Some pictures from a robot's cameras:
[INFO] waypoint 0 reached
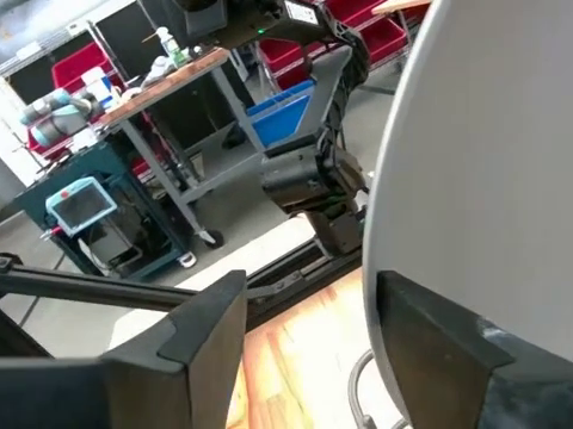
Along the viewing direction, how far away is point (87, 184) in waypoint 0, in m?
2.00 meters

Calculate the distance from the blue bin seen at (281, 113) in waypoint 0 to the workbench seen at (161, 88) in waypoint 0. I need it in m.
0.68 meters

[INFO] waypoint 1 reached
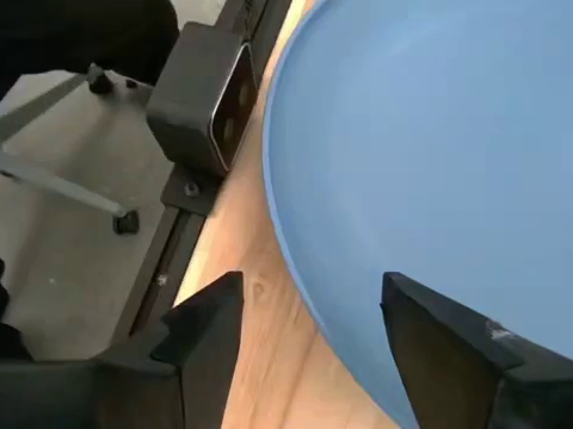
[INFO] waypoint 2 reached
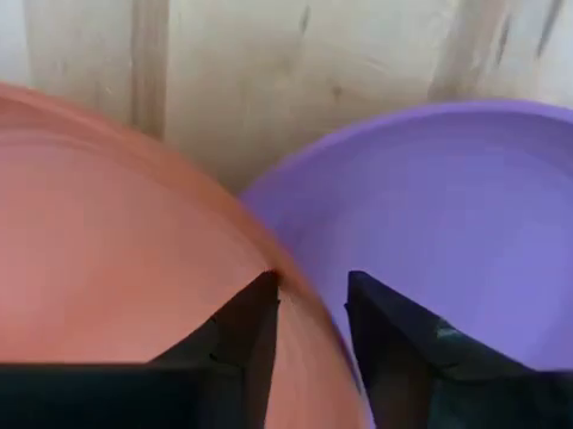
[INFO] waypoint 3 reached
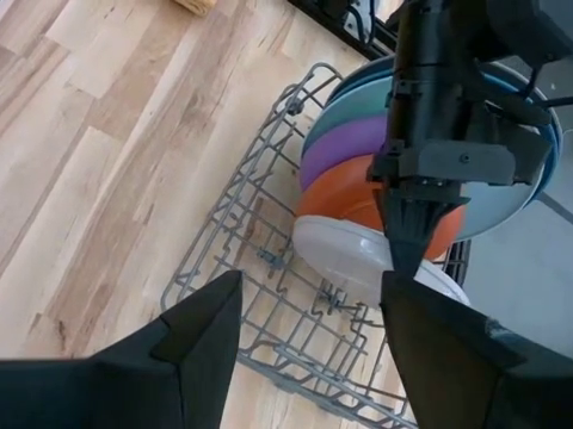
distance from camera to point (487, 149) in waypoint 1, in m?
0.18 meters

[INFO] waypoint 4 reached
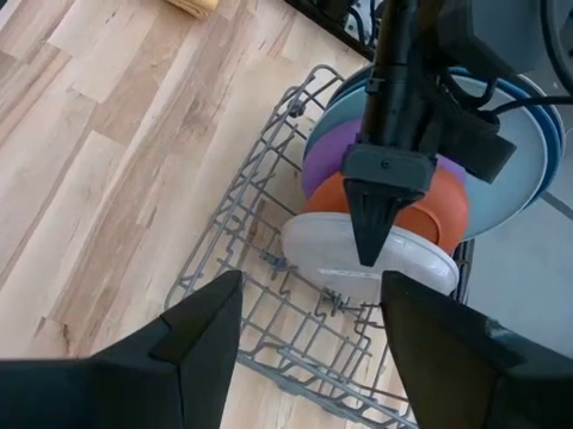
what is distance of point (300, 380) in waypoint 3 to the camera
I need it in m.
0.48 meters

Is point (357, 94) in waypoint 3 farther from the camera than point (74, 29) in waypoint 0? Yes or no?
no

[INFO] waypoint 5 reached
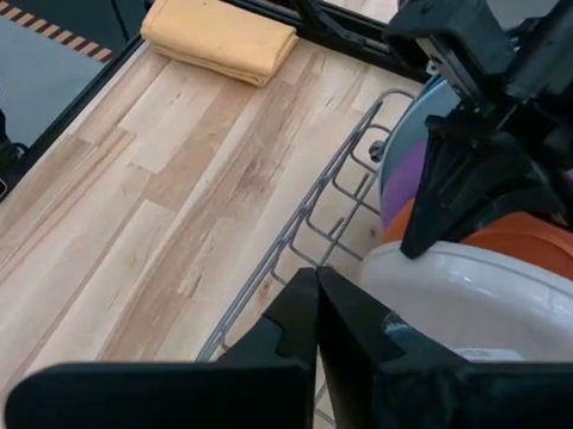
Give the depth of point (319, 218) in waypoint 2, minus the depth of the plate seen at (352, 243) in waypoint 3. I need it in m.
-0.19 meters

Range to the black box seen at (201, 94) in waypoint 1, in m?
0.14 meters

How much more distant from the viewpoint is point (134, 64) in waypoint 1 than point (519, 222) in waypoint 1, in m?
0.37 meters

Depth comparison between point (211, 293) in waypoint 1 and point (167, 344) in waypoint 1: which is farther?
point (211, 293) in waypoint 1

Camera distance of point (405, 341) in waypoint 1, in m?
0.09 meters

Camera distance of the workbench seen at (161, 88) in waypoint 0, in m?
1.95 meters

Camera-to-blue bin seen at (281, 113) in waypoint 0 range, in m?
2.26 meters

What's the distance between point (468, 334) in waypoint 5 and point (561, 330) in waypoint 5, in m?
0.04 meters

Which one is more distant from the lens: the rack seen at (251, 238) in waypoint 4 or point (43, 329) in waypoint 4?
the rack seen at (251, 238) in waypoint 4

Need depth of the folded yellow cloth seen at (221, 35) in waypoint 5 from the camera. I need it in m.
0.52 meters

